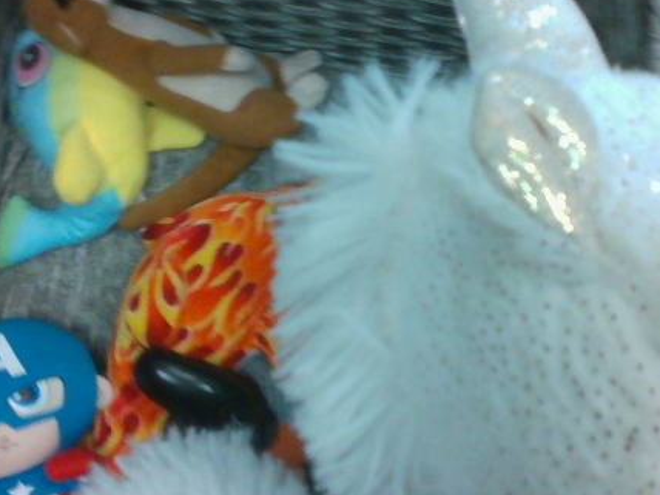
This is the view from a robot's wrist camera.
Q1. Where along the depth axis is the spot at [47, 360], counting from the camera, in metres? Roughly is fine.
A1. Roughly 0.53 metres

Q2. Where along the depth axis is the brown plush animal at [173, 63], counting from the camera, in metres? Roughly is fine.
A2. Roughly 0.56 metres

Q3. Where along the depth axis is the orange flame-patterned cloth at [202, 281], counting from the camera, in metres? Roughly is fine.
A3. Roughly 0.62 metres

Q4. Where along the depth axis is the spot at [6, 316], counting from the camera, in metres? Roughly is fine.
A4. Roughly 0.57 metres

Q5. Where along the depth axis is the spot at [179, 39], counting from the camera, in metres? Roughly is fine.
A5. Roughly 0.57 metres

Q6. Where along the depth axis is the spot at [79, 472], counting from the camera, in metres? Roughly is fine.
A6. Roughly 0.54 metres

